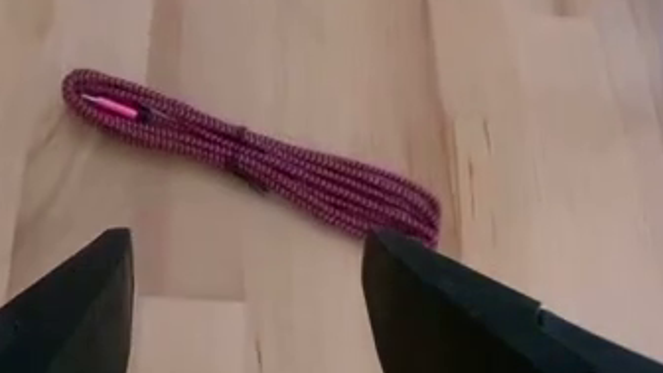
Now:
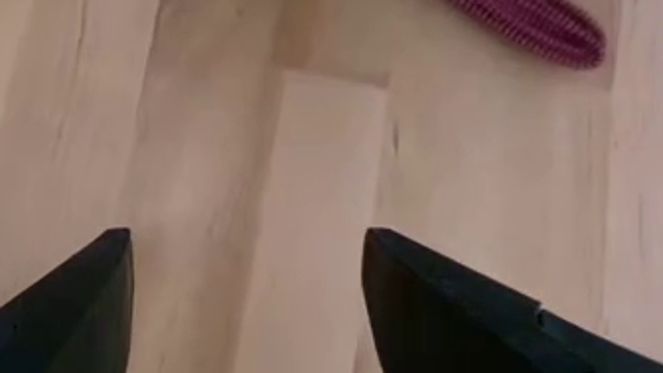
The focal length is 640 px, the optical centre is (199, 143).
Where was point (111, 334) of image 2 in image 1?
on the gripper
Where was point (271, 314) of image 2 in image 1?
out of view
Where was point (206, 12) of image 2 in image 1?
[58, 252]
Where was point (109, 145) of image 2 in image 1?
out of view
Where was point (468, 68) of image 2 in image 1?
[321, 267]
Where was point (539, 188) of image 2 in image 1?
out of view
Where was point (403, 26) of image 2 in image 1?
[253, 235]
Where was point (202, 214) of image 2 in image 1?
out of view
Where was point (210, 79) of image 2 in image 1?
hidden
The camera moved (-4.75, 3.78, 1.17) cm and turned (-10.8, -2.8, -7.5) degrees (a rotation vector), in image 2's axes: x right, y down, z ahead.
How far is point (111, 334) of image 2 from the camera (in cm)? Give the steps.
Match in image 1: it moves with the camera, so can't triangulate
Depth ≈ 8.5 cm
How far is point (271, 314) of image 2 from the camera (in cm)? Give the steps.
Match in image 1: out of view, so can't triangulate
Depth ≈ 22.1 cm
